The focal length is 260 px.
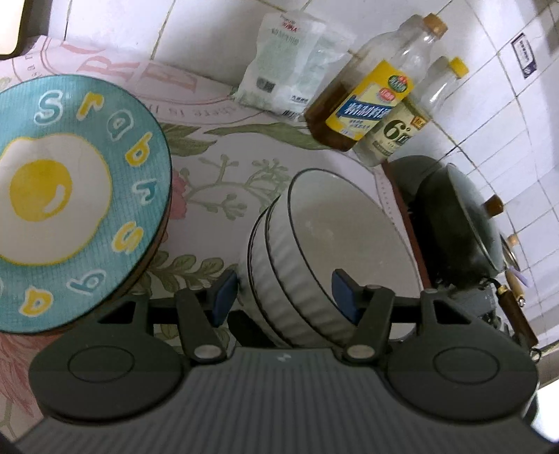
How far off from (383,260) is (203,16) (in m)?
0.33

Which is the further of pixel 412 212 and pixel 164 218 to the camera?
pixel 412 212

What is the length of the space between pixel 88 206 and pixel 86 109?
0.09 m

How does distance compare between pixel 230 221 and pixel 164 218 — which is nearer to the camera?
pixel 164 218

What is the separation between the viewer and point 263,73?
27.8 centimetres

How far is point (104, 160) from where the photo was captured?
0.516 ft

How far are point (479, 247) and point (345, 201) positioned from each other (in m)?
0.31

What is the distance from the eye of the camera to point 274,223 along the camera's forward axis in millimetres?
133

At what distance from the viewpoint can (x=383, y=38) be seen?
274mm

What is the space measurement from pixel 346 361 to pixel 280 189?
23.0 cm

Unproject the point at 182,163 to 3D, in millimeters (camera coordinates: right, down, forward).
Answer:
(-91, -48, 224)

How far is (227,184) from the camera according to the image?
0.24 meters

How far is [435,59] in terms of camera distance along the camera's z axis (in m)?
0.30

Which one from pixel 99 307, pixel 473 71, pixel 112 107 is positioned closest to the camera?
pixel 99 307

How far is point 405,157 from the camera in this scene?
51.0cm

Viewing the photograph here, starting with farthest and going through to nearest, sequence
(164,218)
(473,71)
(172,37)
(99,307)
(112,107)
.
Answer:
(473,71) > (172,37) > (112,107) > (164,218) > (99,307)

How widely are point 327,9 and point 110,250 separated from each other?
341 mm

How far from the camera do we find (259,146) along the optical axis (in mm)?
292

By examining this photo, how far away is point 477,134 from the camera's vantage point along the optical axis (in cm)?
44.7

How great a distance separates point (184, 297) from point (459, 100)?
52.7 cm

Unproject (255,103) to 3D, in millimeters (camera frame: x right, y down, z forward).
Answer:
(-34, -144, 312)

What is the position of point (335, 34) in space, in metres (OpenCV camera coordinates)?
(0.066, -0.224, 0.262)

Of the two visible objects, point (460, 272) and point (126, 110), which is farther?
point (460, 272)
